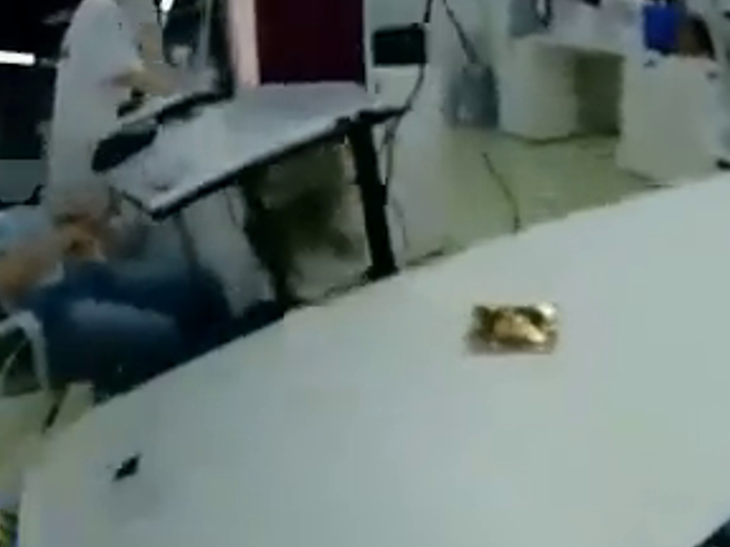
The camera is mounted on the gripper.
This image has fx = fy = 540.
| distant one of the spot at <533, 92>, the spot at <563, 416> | the spot at <533, 92> |
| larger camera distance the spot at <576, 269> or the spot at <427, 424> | the spot at <576, 269> |
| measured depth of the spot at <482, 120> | 385.6 cm |
